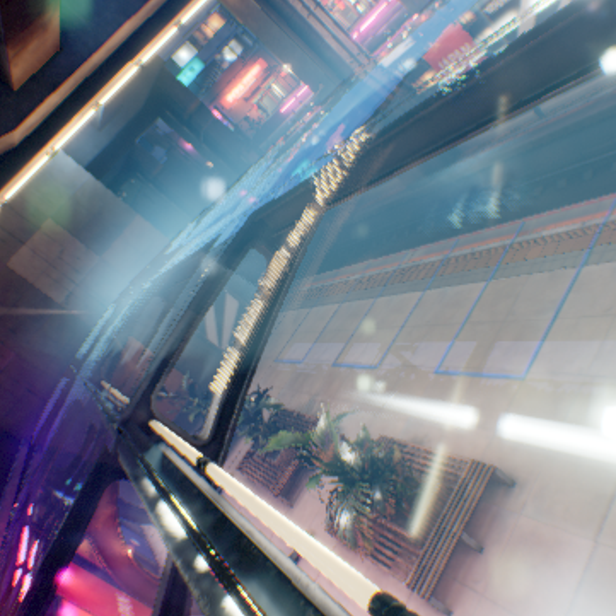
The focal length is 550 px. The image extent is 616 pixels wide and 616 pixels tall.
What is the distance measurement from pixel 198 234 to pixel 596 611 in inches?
420

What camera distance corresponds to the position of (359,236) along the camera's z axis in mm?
32206

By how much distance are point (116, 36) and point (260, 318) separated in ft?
54.1

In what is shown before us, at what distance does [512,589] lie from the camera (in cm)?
896

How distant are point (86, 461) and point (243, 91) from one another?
45885mm

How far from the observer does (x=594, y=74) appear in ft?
8.59

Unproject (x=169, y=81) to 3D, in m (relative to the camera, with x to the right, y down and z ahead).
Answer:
(-8.62, -14.14, 33.60)

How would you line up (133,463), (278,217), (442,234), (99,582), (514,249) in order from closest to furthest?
1. (133,463)
2. (278,217)
3. (99,582)
4. (514,249)
5. (442,234)

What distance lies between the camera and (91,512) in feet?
17.9

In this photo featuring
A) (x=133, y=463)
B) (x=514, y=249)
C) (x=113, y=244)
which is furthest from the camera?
(x=113, y=244)

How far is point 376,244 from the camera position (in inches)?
1155

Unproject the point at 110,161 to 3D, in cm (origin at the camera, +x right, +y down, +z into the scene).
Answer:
(-1200, -891, 3272)

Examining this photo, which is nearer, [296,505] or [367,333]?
[296,505]

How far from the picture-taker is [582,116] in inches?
709

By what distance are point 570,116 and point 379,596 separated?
806 inches

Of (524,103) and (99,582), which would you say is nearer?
(524,103)

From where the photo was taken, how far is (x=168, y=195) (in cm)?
4774

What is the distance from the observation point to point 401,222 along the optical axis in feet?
93.7

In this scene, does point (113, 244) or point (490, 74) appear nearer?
point (490, 74)

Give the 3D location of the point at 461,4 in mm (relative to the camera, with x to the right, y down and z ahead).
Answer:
(1926, -3829, 6844)

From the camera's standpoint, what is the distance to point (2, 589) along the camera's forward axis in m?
8.21

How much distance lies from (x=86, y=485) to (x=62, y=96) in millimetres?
16733

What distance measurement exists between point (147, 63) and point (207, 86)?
23076 mm
